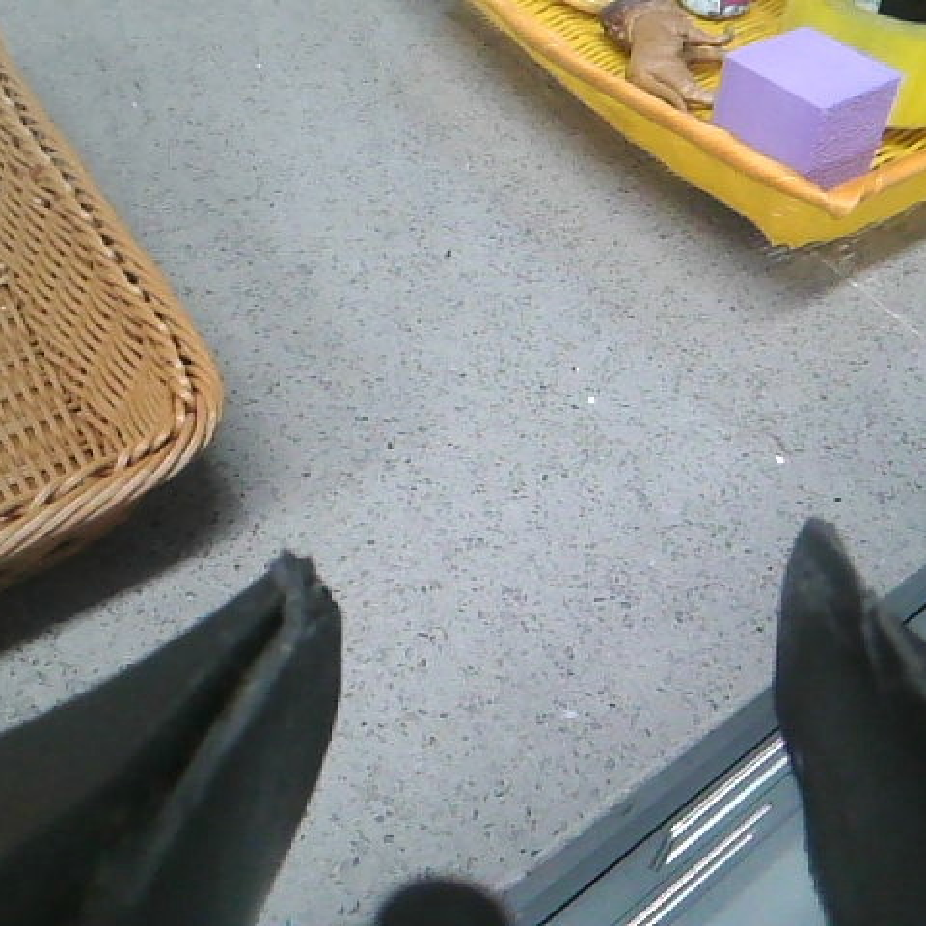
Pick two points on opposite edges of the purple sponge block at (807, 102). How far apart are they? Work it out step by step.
Actual span ≈ 8.3 cm
Edges: (726, 62), (880, 138)
Apparent span = √((880 - 726)² + (138 - 62)²) = 172 px
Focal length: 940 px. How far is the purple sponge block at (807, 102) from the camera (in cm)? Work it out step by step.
Depth = focal length · actual span / apparent span = 940 · 8.3 / 172 = 45.4 cm
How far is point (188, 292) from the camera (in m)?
0.415
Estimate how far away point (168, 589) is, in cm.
32.3
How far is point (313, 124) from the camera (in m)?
0.504
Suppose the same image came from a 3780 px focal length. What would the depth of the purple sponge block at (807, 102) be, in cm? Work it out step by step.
Depth = focal length · actual span / apparent span = 3780 · 8.3 / 172 = 182.4 cm
